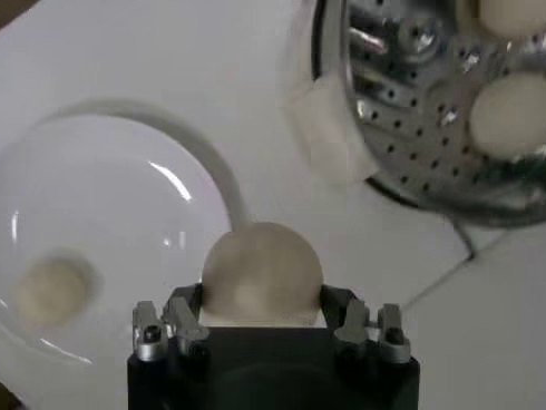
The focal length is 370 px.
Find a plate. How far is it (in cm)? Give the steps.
Pixel: (97, 191)
Endpoints: (0, 322), (172, 139)
Span in the image = sqrt((172 - 0)**2 + (322 - 139)**2) = 251 px
Real span ~ 32.8 cm
Distance from the camera = focal length * real span / span in the image = 370 * 32.8 / 251 = 48.4 cm
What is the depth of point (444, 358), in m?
0.447
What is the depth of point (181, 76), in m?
0.446
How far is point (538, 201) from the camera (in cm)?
31.8
